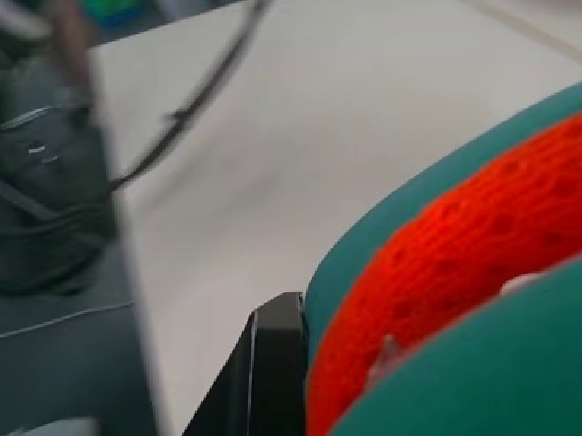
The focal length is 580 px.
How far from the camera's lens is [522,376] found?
0.056 m

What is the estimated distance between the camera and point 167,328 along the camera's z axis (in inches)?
12.09

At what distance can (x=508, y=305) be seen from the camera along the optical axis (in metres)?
0.062

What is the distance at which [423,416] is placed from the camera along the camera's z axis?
5.7cm

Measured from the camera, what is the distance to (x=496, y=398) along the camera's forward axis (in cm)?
5.6

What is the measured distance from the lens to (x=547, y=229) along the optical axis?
0.068 metres

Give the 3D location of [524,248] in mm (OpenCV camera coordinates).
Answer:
(28, 4, 68)

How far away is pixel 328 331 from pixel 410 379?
1.3cm

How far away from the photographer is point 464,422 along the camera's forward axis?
56 millimetres

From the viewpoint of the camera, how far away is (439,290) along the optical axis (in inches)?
2.68

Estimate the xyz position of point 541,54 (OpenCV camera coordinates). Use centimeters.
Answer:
(18.4, -11.9, 43.0)

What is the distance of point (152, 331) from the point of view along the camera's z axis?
1.007ft

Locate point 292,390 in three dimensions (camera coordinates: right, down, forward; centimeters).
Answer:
(0.0, 2.0, 6.7)

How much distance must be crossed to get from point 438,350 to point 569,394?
0.014 meters

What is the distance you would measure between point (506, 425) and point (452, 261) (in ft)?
0.067
